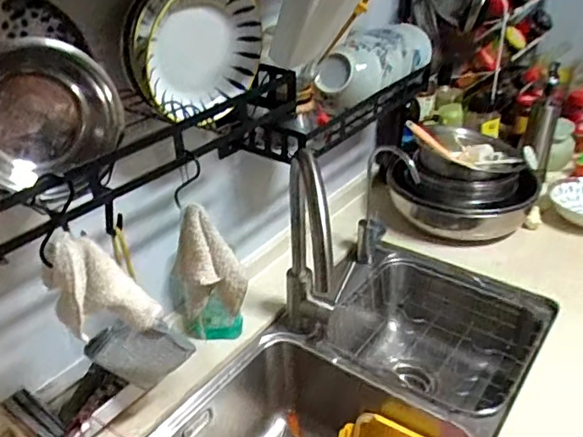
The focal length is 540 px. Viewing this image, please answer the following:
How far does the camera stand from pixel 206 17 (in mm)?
633

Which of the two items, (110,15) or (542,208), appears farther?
(542,208)

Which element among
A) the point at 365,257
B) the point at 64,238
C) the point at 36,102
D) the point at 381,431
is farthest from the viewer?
the point at 365,257

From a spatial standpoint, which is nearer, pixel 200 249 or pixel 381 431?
pixel 200 249

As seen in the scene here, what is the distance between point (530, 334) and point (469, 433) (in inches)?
9.91

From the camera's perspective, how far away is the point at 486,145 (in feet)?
3.62

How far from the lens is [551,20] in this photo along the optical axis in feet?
4.23

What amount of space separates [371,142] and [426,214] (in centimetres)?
21.1

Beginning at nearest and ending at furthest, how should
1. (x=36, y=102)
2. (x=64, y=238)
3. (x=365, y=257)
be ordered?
(x=64, y=238)
(x=36, y=102)
(x=365, y=257)

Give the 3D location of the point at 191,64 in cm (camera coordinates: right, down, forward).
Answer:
(-12.7, -19.5, 68.9)

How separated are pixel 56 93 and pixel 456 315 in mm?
770

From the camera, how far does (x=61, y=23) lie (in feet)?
1.79

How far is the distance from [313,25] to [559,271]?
0.63 metres

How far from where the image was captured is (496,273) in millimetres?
976

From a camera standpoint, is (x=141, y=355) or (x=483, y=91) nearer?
(x=141, y=355)

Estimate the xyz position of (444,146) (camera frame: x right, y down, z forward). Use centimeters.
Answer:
(31.8, -15.1, 113.0)

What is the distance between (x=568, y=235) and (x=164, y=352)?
80.9 cm

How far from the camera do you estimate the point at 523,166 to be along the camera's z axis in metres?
1.04

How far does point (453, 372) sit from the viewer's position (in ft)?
3.24

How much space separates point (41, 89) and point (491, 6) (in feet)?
2.99

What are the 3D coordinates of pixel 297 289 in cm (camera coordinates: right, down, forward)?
(1.0, 11.3, 87.2)

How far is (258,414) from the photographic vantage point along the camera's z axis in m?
0.93

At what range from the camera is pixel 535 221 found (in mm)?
1074
